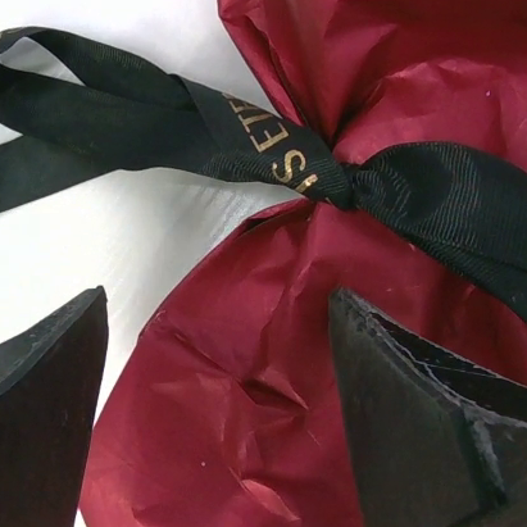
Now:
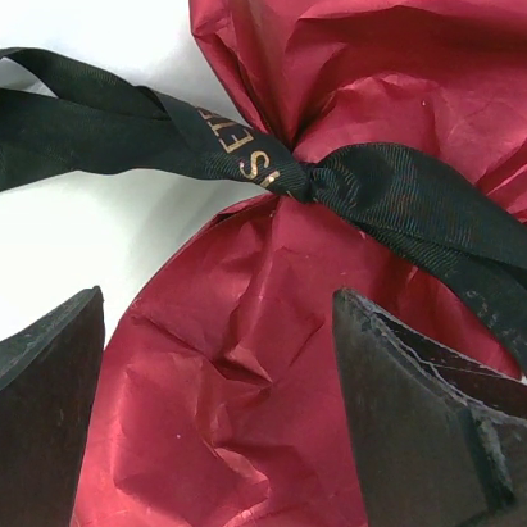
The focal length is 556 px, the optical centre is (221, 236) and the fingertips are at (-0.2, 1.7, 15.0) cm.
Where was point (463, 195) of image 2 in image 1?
out of view
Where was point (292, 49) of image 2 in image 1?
[333, 32]
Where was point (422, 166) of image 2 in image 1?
[484, 168]
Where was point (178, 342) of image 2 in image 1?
[205, 361]
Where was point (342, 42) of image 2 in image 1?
[393, 23]
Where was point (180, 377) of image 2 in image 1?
[206, 400]
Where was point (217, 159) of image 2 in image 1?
[247, 159]
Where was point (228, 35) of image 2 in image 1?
[260, 17]
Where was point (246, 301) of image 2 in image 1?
[279, 317]
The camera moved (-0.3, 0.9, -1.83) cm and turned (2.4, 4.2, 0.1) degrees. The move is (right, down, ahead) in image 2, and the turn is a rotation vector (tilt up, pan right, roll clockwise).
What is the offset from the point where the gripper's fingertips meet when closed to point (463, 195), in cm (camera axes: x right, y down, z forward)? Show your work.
In image 1: out of view, so can't triangulate
Estimated depth ≈ 15.0 cm
Right of the camera = (x - centre x) * depth / focal length = (463 - 221) * 15.0 / 556 = 6.5 cm
Down from the camera = (y - centre y) * depth / focal length = (195 - 236) * 15.0 / 556 = -1.1 cm
Offset = (right, down, depth) - fingertips = (6.5, -1.1, 15.0) - (-0.2, 1.7, 15.0) = (6.7, -2.8, 0.0) cm
Between the fingers? no
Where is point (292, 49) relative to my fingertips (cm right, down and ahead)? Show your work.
In image 1: (333, 32)
Lens distortion: small
Without the rotation = (333, 32) rotated by (-2.4, -4.2, -0.1) degrees = (290, 60)
Shift in y = 60 - 49 = 11 px
Pixels from centre = 60 - 236 = -176 px
Depth = (focal length * move down - pixels from centre * move ahead) / shift = (556 * 0.9 - (-176) * (-1.83)) / 11 = (500.4 - 322.08) / 11 = 178.32 / 11 = 16.2 cm
Right of the camera = (x - centre x) * depth / focal length = (292 - 221) * 16.2 / 556 = 2.1 cm
Down from the camera = (y - centre y) * depth / focal length = (49 - 236) * 16.2 / 556 = -5.4 cm
Offset = (right, down, depth) - fingertips = (2.1, -5.4, 16.2) - (-0.2, 1.7, 15.0) = (2.3, -7.1, 1.2) cm
Between the fingers? no
